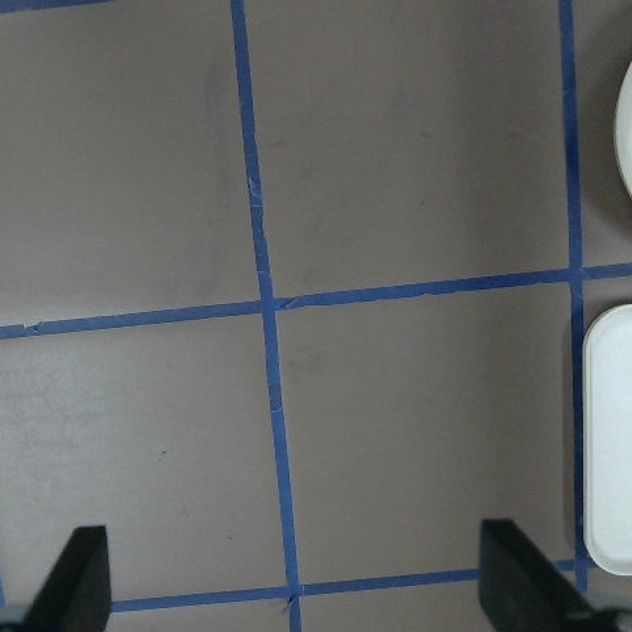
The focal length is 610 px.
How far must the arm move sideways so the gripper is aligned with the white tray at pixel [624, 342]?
Right 28.5 cm.
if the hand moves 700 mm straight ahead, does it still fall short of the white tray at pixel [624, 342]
Nope.
